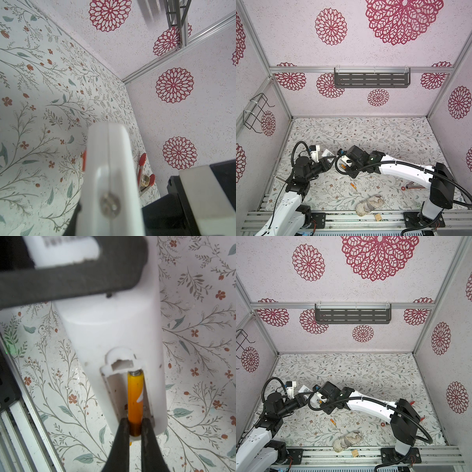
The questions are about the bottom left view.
(1) What's the fingertip-to-target distance if the target is the battery located at <135, 395>?
Solution: approx. 0.028 m
(2) How far above or below the gripper's pointing line is the remote control located at <112, 327> in the wrist camera image?
Solution: up: 0.069 m
